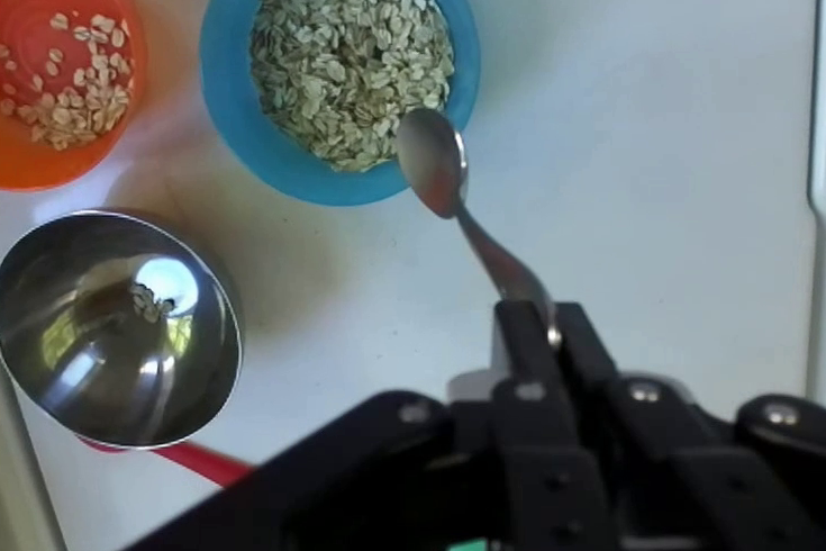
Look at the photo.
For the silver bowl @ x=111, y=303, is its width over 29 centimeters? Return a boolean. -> false
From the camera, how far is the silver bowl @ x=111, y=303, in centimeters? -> Depth: 41.2 centimeters.
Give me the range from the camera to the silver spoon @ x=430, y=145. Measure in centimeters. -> The camera is 27.6 centimeters from the silver spoon @ x=430, y=145.
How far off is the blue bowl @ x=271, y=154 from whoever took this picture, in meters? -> About 0.374 meters from the camera.
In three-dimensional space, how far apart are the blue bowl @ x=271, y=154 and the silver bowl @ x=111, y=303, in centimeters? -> I get 11.6 centimeters.
